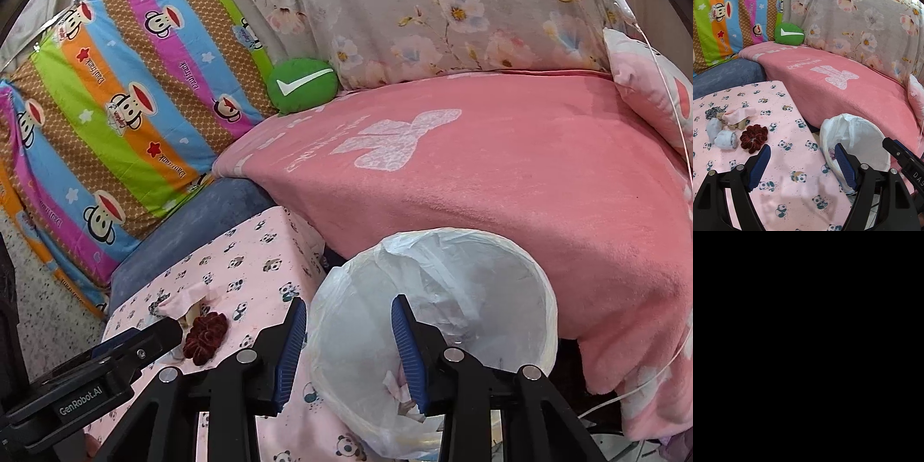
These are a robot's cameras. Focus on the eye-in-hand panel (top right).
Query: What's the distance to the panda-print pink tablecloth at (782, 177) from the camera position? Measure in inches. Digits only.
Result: 8.2
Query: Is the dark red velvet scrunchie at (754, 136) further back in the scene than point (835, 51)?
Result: No.
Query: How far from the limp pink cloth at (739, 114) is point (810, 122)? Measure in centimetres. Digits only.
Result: 37.1
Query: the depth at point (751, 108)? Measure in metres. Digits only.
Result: 0.283
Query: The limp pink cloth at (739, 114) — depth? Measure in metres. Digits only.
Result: 0.260
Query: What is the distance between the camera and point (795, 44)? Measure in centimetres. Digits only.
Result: 103.6
